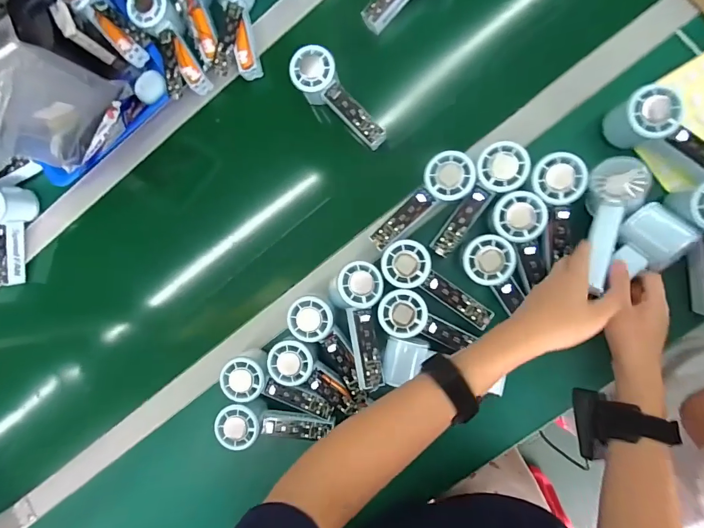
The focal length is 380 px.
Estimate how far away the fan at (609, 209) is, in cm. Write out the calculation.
Endpoints: (645, 164), (589, 286)
Actual size ~ 15.2 cm
Apparent size = sqrt((645 - 589)**2 + (286 - 164)**2) = 134 px
Depth = focal length * actual size / apparent size = 380 * 15.2 / 134 = 43.1 cm
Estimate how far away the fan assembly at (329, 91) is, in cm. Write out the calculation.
Endpoints: (301, 47), (373, 150)
Actual size ~ 16.8 cm
Apparent size = sqrt((373 - 301)**2 + (150 - 47)**2) = 126 px
Depth = focal length * actual size / apparent size = 380 * 16.8 / 126 = 50.7 cm
